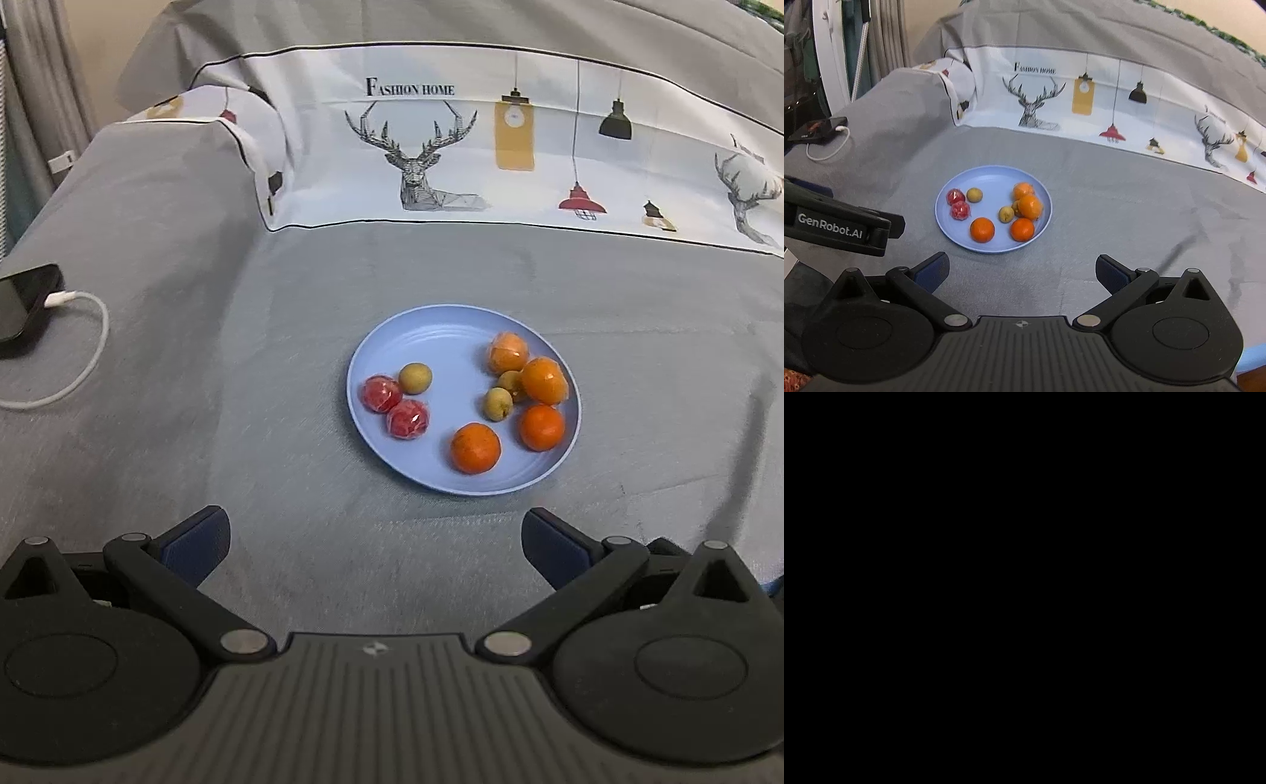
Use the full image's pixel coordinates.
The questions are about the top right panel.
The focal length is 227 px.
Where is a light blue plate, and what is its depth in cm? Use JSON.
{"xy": [992, 175], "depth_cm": 45.3}
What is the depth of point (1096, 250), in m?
0.354
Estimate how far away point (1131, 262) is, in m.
0.335
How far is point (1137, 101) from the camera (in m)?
0.578
